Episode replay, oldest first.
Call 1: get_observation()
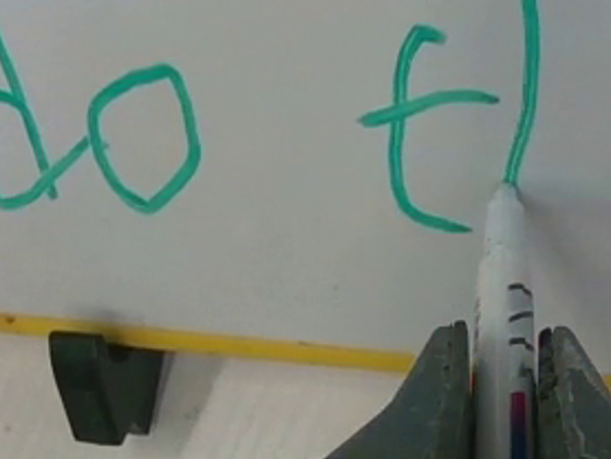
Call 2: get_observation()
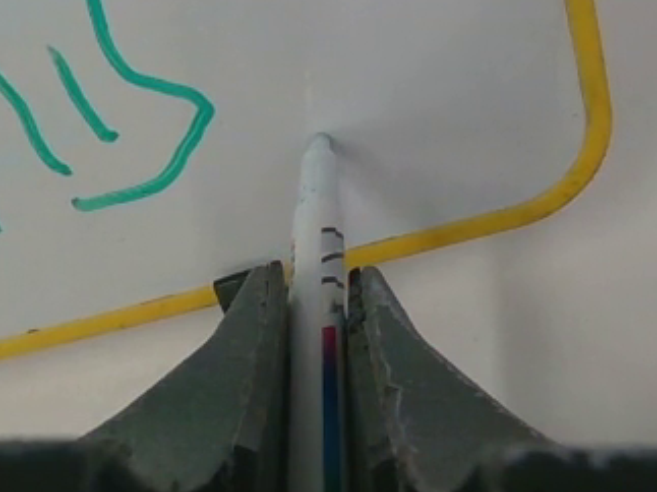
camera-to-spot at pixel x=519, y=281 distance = 24 cm
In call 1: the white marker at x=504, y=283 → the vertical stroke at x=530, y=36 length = 5 cm
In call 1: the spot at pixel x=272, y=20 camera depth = 20 cm
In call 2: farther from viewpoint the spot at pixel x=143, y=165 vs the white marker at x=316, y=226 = the spot at pixel x=143, y=165
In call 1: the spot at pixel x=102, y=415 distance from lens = 25 cm
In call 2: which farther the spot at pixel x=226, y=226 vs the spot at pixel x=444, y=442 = the spot at pixel x=226, y=226
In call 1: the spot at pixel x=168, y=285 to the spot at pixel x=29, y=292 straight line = 4 cm
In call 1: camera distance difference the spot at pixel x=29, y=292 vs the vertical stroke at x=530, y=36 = 8 cm
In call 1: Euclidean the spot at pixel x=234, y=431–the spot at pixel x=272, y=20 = 12 cm
